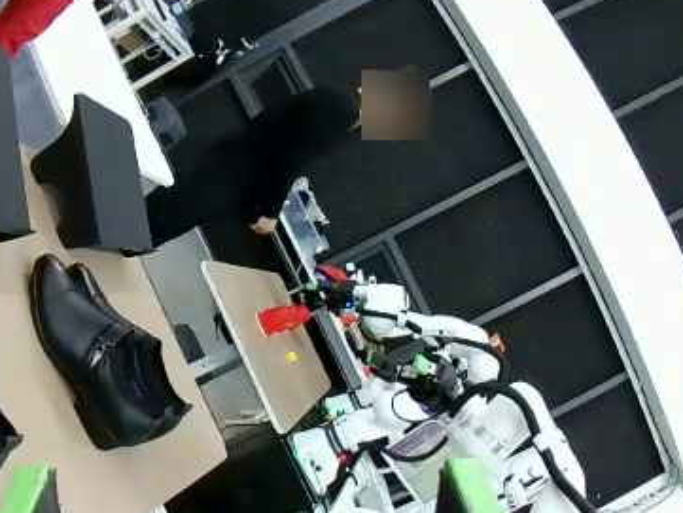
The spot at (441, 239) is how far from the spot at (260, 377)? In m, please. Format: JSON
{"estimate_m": 2.75}
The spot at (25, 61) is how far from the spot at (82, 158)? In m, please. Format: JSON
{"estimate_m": 0.43}
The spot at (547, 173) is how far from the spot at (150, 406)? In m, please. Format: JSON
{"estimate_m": 3.97}
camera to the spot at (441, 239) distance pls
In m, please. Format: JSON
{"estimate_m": 4.60}
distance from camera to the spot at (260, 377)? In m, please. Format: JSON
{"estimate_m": 2.05}
